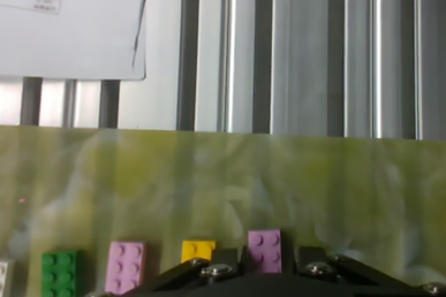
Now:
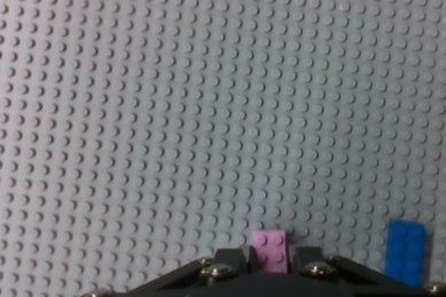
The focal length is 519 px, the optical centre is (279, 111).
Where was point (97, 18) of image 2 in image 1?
out of view
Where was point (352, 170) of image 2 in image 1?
out of view
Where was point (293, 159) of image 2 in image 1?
out of view
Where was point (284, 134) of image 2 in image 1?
out of view
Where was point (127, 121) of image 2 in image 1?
out of view
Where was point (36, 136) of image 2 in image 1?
out of view
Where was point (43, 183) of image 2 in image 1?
out of view
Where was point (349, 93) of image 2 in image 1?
out of view
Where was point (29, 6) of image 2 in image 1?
out of view
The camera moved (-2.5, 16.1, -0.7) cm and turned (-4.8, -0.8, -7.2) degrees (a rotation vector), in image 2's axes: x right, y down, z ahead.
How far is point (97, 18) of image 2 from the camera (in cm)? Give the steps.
In image 1: out of view, so can't triangulate
Depth by eye ≈ 27.0 cm
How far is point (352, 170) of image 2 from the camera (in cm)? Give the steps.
In image 1: out of view, so can't triangulate
Depth by eye ≈ 27.2 cm
